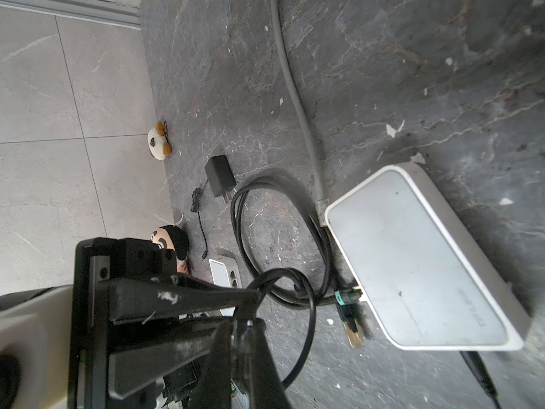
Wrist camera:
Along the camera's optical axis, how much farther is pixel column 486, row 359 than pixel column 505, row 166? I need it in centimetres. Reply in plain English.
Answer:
Pixel column 486, row 359 is 2.3 cm farther back.
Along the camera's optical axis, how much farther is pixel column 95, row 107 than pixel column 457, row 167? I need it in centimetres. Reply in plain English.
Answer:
Pixel column 95, row 107 is 41.1 cm farther back.
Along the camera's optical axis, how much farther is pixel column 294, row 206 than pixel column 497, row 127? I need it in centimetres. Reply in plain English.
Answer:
Pixel column 294, row 206 is 12.2 cm farther back.
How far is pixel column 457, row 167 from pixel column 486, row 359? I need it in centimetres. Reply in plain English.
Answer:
Around 11.1 cm.
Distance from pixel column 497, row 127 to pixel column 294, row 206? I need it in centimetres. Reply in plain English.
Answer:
About 15.7 cm.
